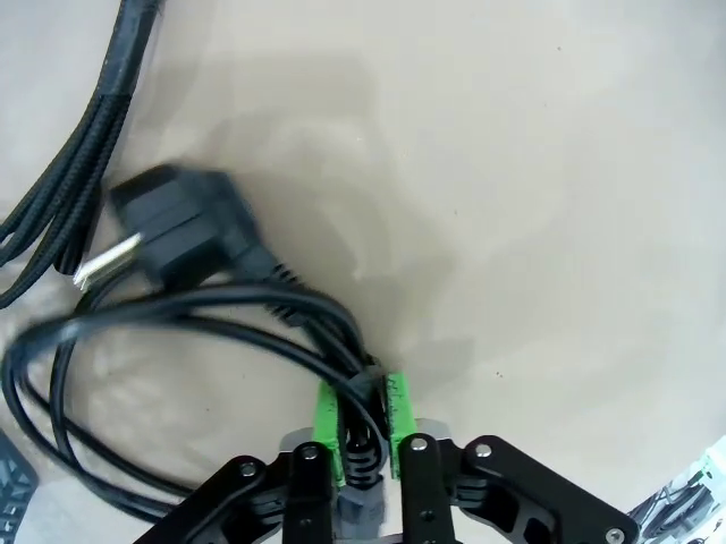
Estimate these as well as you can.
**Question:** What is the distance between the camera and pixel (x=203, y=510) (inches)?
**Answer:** 3.1in.

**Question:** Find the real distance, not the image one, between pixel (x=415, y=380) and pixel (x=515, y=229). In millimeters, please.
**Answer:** 71mm.

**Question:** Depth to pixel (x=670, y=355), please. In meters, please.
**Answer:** 0.183m.

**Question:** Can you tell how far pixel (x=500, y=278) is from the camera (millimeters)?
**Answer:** 150mm.

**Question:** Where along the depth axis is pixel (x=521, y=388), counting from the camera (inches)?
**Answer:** 6.8in.

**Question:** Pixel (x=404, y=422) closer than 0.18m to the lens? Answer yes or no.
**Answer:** Yes.

